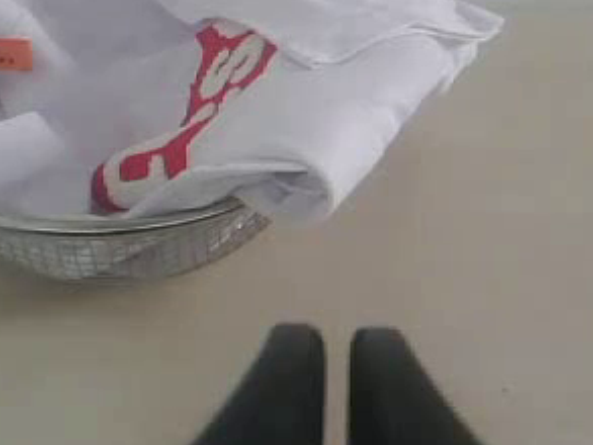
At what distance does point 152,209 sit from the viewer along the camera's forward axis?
36.6 cm

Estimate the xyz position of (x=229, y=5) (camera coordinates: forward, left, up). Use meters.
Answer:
(0.473, 0.032, 0.104)

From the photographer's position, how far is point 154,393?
15.20 inches

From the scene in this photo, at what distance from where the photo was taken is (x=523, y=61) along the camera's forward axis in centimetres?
61.9

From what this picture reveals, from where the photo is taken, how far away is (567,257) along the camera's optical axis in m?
0.455

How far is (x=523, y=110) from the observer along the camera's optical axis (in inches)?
22.34

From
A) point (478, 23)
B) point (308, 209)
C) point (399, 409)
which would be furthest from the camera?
point (478, 23)

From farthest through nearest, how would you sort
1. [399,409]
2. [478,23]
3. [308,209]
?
[478,23], [308,209], [399,409]

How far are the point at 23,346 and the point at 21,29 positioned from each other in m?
0.145

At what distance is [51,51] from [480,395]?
245 mm

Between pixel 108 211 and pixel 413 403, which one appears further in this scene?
pixel 108 211

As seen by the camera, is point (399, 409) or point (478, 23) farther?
point (478, 23)

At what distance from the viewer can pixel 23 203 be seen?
15.80 inches

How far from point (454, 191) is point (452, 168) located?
2.2cm

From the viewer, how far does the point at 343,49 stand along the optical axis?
40.8cm

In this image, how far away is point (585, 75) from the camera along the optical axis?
604 millimetres

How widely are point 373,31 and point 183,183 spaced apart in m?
0.118

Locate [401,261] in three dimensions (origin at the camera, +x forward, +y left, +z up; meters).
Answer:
(0.452, -0.048, -0.018)

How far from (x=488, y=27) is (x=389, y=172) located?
9.4 centimetres

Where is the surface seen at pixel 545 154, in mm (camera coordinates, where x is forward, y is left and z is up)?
(528, -134, 36)

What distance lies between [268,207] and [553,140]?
0.782ft

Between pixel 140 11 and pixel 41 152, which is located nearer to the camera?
pixel 41 152

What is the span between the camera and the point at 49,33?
18.23 inches
